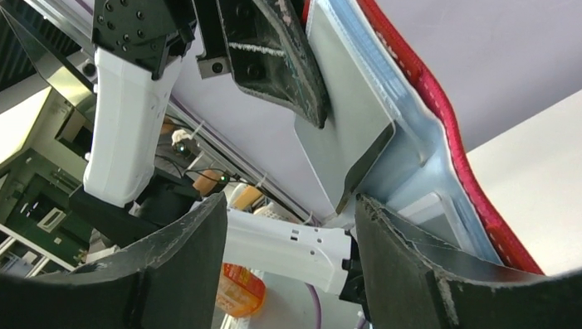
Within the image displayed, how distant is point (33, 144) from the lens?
15.670ft

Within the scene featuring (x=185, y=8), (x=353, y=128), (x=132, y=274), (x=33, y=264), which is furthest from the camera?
(x=33, y=264)

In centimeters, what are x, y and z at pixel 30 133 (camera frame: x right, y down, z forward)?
(-348.9, -41.2, 479.0)

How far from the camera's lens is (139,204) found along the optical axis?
1.407ft

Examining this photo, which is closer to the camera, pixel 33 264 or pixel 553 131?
pixel 553 131

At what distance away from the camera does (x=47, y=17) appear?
629 millimetres

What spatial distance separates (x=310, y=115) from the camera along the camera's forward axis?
0.472 feet

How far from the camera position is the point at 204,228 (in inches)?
4.36

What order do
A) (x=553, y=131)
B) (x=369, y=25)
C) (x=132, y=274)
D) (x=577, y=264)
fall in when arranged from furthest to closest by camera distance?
(x=553, y=131)
(x=577, y=264)
(x=369, y=25)
(x=132, y=274)

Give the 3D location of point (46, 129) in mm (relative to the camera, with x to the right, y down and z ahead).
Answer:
(-3347, -480, 4908)

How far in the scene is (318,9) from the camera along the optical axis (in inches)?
4.76

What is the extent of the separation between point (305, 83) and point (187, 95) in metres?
0.62

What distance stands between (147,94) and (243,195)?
755 mm

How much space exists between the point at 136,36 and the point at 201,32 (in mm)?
108

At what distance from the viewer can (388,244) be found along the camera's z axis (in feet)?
0.32

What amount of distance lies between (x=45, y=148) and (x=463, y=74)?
558.1 centimetres

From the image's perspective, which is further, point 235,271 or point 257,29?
point 235,271

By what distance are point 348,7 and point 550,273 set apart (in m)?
0.41

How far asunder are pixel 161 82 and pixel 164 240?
10.08 inches

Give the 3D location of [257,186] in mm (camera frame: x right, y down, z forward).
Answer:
(-71, 48, 777)

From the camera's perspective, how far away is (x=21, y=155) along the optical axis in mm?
4657

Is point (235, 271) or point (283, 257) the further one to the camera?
point (235, 271)

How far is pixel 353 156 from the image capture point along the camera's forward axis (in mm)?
136
